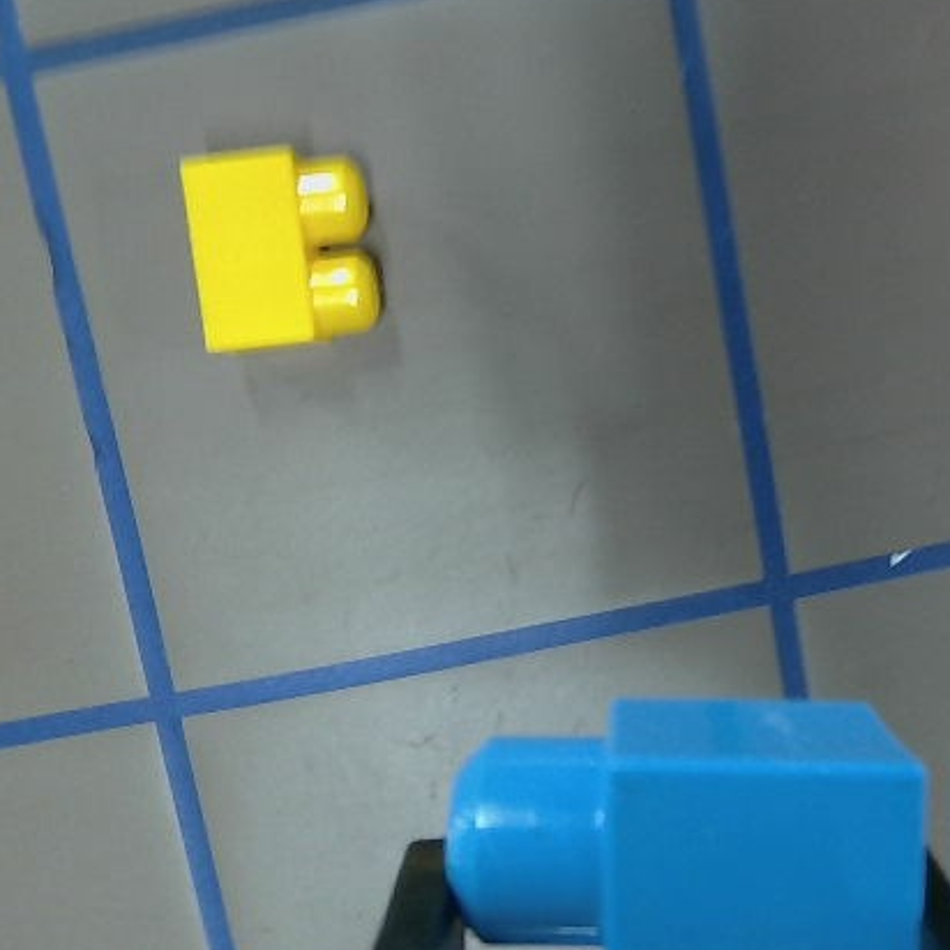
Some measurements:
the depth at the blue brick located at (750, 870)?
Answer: 124 mm
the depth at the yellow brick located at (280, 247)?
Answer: 371 mm
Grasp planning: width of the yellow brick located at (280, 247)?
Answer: 60 mm
